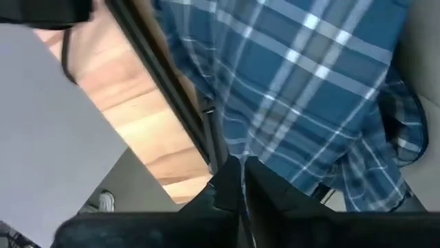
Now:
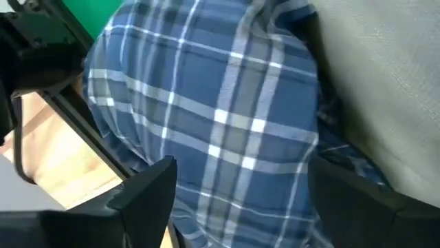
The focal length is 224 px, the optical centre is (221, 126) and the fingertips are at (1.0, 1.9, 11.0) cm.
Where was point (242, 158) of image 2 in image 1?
[317, 67]
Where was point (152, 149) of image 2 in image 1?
[227, 49]
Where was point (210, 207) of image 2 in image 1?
[269, 110]
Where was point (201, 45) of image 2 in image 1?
out of view
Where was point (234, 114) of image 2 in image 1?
[324, 22]
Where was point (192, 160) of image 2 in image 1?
[268, 62]
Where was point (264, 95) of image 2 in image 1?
[357, 9]
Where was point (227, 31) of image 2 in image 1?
out of view
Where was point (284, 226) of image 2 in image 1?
[331, 139]
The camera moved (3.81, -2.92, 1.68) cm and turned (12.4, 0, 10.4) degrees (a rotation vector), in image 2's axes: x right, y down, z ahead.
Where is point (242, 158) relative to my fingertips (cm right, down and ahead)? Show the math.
In image 1: (317, 67)
Lens distortion: small
With the camera's turn undone = (317, 67) rotated by (-12.4, 0, -10.4) degrees = (306, 101)
Parallax in x = 306 - 242 = 64 px
Pixels from centre = 306 - 221 = 85 px
Depth = (focal length × move right - pixels from centre × move ahead) / parallax = (224 × 3.81 - 85 × 1.68) / 64 = (853.44 - 142.8) / 64 = 710.64 / 64 = 11.1 cm
Right of the camera = (x - centre x) × depth / focal length = (242 - 221) × 11.1 / 224 = 1.0 cm
Down from the camera = (y - centre y) × depth / focal length = (158 - 126) × 11.1 / 224 = 1.6 cm
From the fingertips = (right, down, depth) - fingertips = (1.0, 1.6, 11.1) - (1.0, 1.9, 11.0) = (0.0, -0.3, 0.1) cm
Would the fingertips close on that exact spot? yes
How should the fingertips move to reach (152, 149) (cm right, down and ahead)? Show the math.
In image 1: (227, 49)
Lens distortion: small
With the camera's turn undone = (227, 49) rotated by (-12.4, 0, -10.4) degrees = (218, 100)
Parallax in x = 218 - 152 = 66 px
Pixels from centre = 218 - 221 = -3 px
Depth = (focal length × move right - pixels from centre × move ahead) / parallax = (224 × 3.81 - (-3) × 1.68) / 66 = (853.44 - (-5.04)) / 66 = 858.48 / 66 = 13.0 cm
Right of the camera = (x - centre x) × depth / focal length = (152 - 221) × 13.0 / 224 = -4.0 cm
Down from the camera = (y - centre y) × depth / focal length = (149 - 126) × 13.0 / 224 = 1.3 cm
From the fingertips = (right, down, depth) - fingertips = (-4.0, 1.3, 13.0) - (1.0, 1.9, 11.0) = (-5.0, -0.6, 2.0) cm
Would the fingertips close on that exact spot? no
